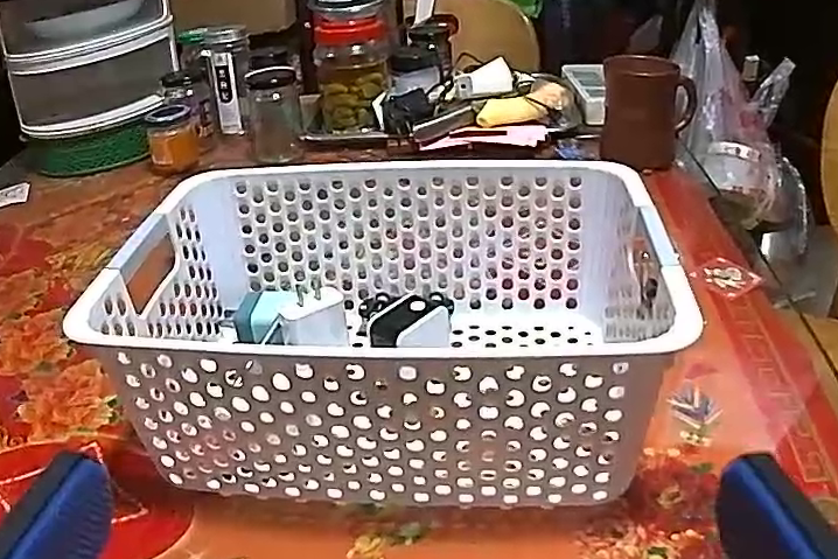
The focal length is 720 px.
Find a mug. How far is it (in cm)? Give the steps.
Position in the image: (639, 85)
Endpoints: (646, 171), (650, 56)
Apparent span = sqrt((650 - 646)^2 + (171 - 56)^2) = 115 px
Actual span ≈ 12.8 cm
Distance = focal length * actual span / apparent span = 720 * 12.8 / 115 = 80.1 cm
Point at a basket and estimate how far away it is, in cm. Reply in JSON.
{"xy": [560, 274], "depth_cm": 50.4}
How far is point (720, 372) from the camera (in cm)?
46.0
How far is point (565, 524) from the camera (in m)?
0.363
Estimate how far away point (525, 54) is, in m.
1.248
